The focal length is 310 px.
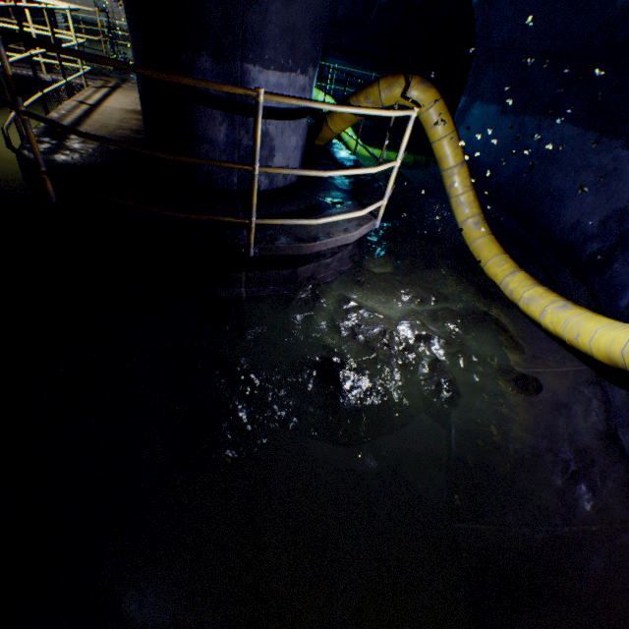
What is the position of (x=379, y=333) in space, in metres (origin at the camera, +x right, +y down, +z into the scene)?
(0.70, 0.21, 3.37)

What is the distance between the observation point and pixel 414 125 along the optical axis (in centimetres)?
1188

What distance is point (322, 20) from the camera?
3502 millimetres

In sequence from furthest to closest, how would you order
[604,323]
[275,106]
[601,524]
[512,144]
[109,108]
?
[512,144], [109,108], [275,106], [604,323], [601,524]

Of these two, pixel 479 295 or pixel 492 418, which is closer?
pixel 492 418

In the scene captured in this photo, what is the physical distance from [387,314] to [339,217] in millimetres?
1395

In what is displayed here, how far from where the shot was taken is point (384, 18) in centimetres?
977

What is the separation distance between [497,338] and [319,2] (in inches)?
169

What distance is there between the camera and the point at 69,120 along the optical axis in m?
4.83

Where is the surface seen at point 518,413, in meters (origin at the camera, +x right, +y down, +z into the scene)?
(2.02, 0.98, 3.12)

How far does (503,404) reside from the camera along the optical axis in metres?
3.20

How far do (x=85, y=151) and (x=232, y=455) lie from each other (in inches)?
166

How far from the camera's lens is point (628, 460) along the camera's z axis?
2.57 metres

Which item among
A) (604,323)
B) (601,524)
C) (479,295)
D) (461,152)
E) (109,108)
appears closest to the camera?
(601,524)

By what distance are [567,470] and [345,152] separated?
628 cm

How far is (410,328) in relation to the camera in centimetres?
361

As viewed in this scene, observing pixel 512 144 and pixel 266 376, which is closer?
pixel 266 376

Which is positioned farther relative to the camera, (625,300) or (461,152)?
(461,152)

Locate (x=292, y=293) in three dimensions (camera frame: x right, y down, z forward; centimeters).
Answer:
(-26, -25, 376)

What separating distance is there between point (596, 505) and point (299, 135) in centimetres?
482

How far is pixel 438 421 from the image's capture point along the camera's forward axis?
3.10 metres

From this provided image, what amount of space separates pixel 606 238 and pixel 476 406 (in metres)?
3.33

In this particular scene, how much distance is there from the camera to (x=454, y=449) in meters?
2.75
